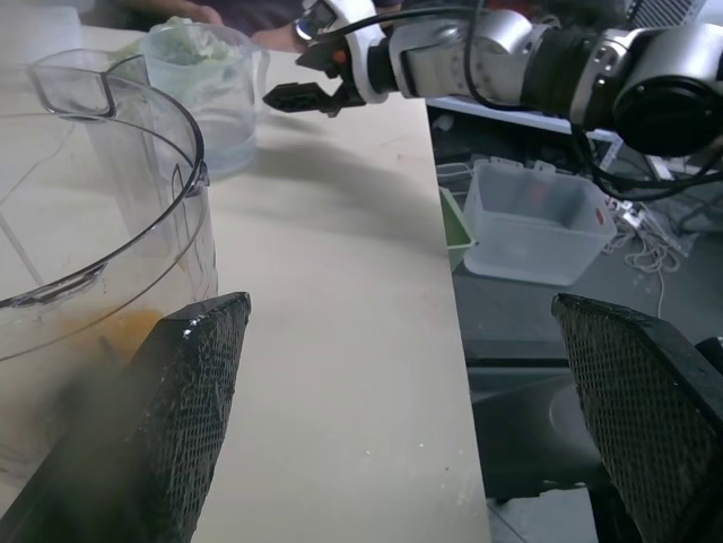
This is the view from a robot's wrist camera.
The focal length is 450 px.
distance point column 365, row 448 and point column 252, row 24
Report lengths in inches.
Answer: 34.2 inches.
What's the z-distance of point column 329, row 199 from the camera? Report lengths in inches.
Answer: 16.4 inches.
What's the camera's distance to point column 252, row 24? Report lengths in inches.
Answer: 34.0 inches.
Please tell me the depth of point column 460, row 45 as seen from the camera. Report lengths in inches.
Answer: 13.1 inches.
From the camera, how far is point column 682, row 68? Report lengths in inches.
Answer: 10.1 inches.
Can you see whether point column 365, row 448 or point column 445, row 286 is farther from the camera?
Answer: Point column 445, row 286.
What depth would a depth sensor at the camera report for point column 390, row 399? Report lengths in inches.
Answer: 11.2 inches.
